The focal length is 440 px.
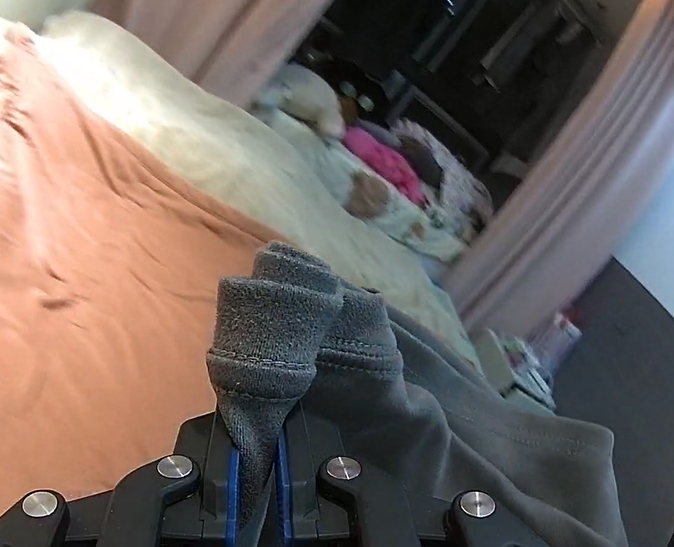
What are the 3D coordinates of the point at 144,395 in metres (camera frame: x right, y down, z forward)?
(-0.247, 0.164, 0.515)

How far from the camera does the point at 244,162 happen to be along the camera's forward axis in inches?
39.23

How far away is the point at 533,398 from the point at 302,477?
2.012 metres

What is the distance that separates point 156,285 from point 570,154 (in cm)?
163.8

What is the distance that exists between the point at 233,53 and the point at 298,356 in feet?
4.607

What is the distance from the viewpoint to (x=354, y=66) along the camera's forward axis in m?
1.820

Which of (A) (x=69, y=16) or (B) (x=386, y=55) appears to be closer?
(A) (x=69, y=16)

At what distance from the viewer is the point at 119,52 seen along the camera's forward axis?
0.929 metres

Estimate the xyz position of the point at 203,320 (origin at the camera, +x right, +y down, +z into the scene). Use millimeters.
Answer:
(-228, 82, 720)

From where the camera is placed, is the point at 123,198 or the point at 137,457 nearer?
the point at 137,457

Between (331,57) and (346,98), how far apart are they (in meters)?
0.229

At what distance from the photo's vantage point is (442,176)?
1.856 m

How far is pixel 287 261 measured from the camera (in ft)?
0.337

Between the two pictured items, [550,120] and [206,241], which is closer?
[206,241]

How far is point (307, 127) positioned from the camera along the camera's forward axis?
1.578 meters

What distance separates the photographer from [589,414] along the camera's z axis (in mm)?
1729

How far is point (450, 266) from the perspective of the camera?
1944mm

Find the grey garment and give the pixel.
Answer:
(429,400)
